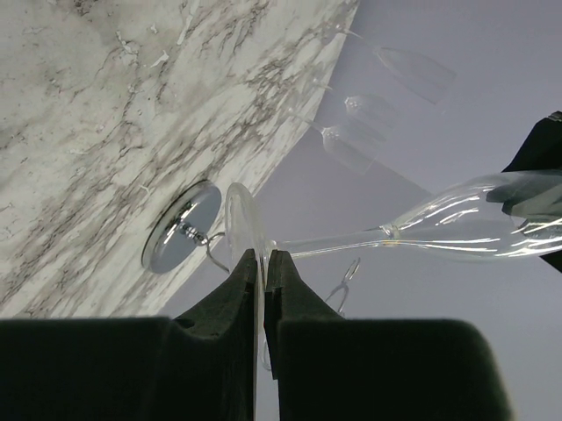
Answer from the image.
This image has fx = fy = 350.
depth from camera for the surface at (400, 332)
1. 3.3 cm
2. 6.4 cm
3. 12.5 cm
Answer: 1
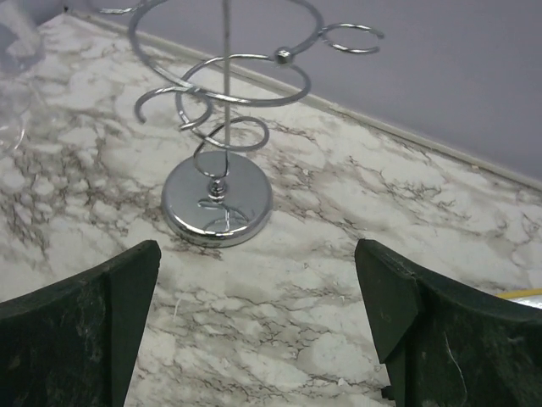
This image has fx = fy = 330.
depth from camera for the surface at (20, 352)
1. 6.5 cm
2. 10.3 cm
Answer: 1
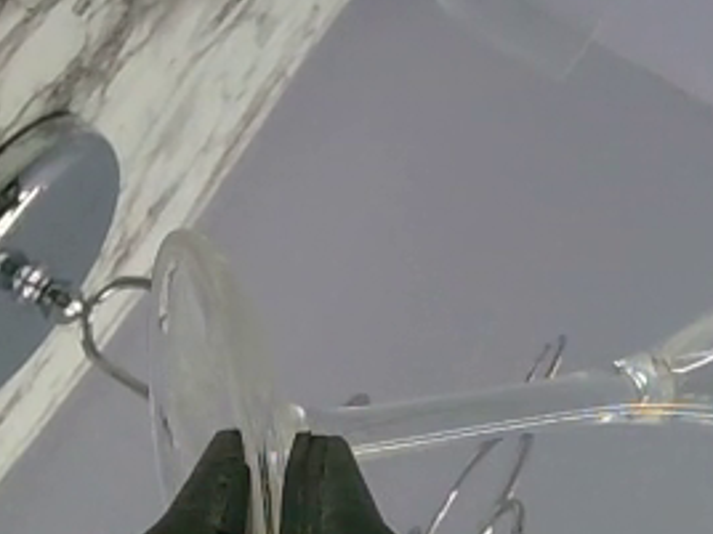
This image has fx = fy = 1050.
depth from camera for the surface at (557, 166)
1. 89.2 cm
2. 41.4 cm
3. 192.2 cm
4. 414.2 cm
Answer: 1
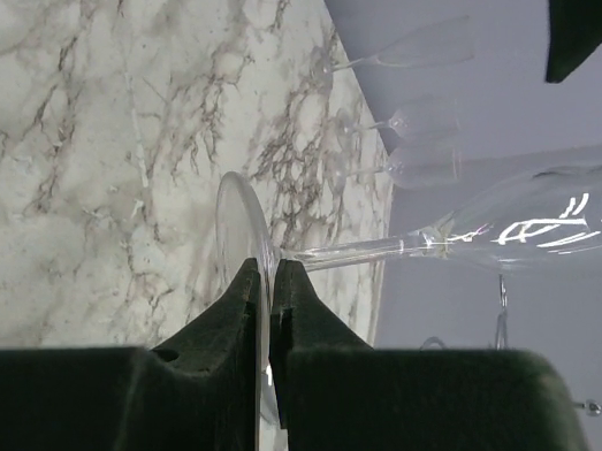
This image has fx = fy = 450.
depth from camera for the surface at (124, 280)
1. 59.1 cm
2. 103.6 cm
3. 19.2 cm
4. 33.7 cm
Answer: 4
